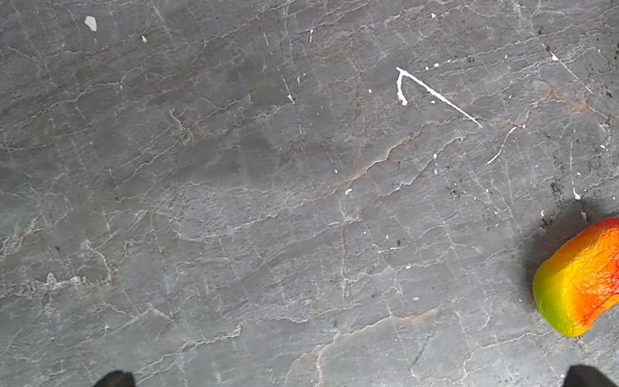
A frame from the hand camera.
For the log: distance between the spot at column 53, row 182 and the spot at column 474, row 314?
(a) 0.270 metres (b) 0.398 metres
a
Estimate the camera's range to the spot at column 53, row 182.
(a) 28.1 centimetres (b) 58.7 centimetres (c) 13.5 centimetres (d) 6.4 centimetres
a
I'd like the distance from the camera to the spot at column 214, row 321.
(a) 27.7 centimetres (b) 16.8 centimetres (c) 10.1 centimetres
a
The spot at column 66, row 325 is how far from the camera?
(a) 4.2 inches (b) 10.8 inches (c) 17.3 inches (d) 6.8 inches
b
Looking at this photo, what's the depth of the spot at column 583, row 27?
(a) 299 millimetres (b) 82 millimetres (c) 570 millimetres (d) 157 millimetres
a
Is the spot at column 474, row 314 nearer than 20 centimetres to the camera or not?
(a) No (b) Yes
a
